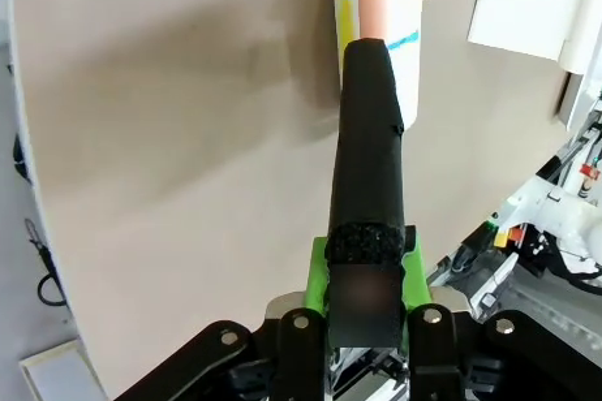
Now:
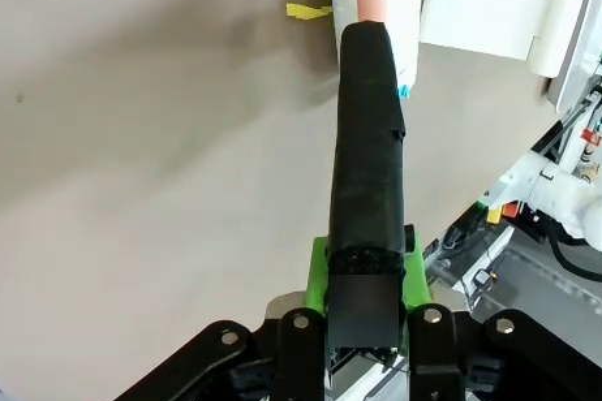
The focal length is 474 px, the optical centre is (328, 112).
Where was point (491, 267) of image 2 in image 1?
[497, 291]
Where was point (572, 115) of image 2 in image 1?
[571, 151]
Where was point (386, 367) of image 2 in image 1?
[397, 383]
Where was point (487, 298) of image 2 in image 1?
hidden
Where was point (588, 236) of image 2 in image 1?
[593, 254]
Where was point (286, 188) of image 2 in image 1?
hidden
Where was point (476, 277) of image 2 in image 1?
[482, 301]
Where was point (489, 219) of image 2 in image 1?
[496, 243]
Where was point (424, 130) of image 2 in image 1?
[464, 128]
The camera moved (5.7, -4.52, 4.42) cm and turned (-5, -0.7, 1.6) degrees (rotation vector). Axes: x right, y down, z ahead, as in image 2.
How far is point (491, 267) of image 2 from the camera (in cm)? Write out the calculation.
Match in image 1: (497, 291)
Lens distortion: too large to triangulate
Estimated depth ~ 133.6 cm
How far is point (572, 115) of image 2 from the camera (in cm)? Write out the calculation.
Match in image 1: (571, 151)
Lens distortion: too large to triangulate
Estimated depth ~ 208.3 cm
